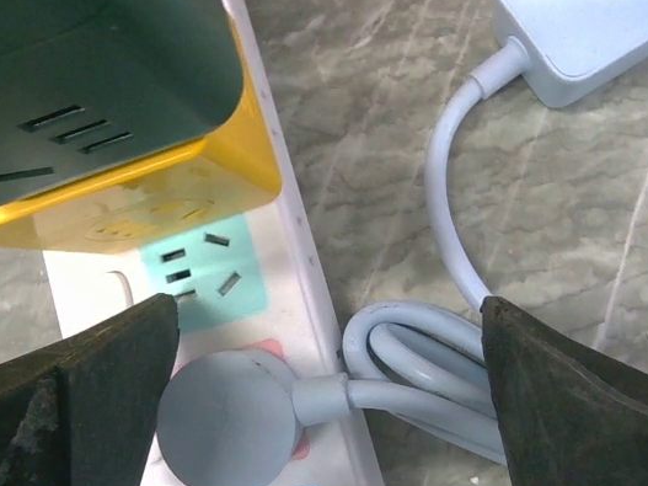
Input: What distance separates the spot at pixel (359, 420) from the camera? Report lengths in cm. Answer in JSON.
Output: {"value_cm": 15.8}
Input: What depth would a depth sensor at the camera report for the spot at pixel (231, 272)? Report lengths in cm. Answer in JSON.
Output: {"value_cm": 16.2}
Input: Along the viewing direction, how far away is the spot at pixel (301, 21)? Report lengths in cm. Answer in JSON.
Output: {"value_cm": 20.5}
